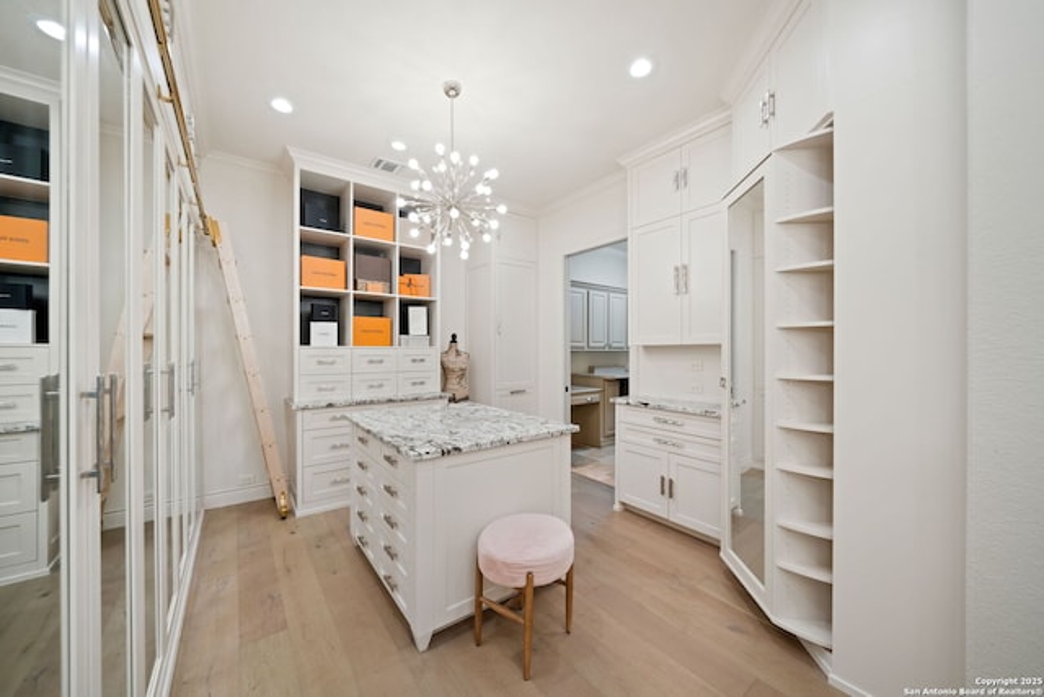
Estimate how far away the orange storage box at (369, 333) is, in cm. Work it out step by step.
Opposite edges: (352, 331), (392, 331)
Physical size ≈ 36.6 cm
Apparent size = 392 - 352 = 40 px
Focal length ≈ 380 px
Depth = focal length × physical size / apparent size = 380 × 36.6 / 40 = 347.7 cm
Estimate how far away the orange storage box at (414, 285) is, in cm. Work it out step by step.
Opposite edges: (398, 285), (431, 285)
Physical size ≈ 32.4 cm
Apparent size = 431 - 398 = 33 px
Depth = focal length × physical size / apparent size = 380 × 32.4 / 33 = 373.1 cm
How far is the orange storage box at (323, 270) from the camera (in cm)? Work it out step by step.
Opposite edges: (299, 270), (346, 275)
Physical size ≈ 39.6 cm
Apparent size = √((346 - 299)² + (275 - 270)²) = 47 px
Depth = focal length × physical size / apparent size = 380 × 39.6 / 47 = 320.2 cm
